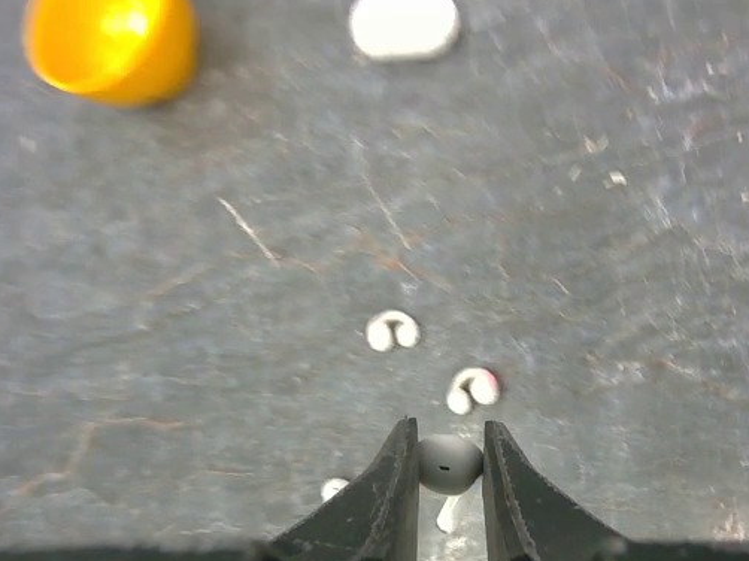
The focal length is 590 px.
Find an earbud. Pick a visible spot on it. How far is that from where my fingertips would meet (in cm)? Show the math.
Where the fingertips would meet: pixel (453, 436), depth ~ 14.9 cm
Earbud: pixel (393, 327), depth ~ 33.3 cm
Forward = object depth - fingertip depth = 33.3 - 14.9 = 18.4 cm
Right of the fingertips ~ -3.7 cm
Down from the fingertips ~ -3.6 cm
Distance = sqrt(forward**2 + right**2 + down**2) = sqrt(18.4**2 + (-3.7)**2 + (-3.6)**2) = 19.1 cm
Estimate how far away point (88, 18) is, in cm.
39.8
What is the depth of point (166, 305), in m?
0.387
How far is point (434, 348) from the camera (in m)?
0.327
